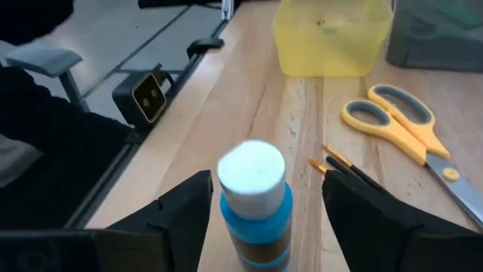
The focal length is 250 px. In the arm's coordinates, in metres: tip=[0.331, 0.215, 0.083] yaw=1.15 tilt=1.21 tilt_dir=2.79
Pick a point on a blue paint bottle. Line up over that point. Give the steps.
Blue paint bottle: at (251, 204)
Spot straight below the gripper: (266, 179)
Error right in the image ≈ -0.007 m
Error up in the image ≈ -0.017 m
Image right, in the arm's axes = (cos(yaw), sin(yaw)) = (cos(1.15), sin(1.15)) = (0.408, 0.913)
Image up, in the arm's axes = (-sin(yaw), cos(yaw)) = (-0.913, 0.408)
Move = error right × image right + error up × image up = -0.007 × (0.408, 0.913) + (-0.017) × (-0.913, 0.408) = (0.013, -0.013) m
New position = tip + move = (0.331, 0.215) + (0.013, -0.013) = (0.344, 0.202) m
Length of the move = √(0.013² + (-0.013)²) = 0.018 m
Lined up before moving (within 0.02 m)? 0.018 < 0.02, so yes
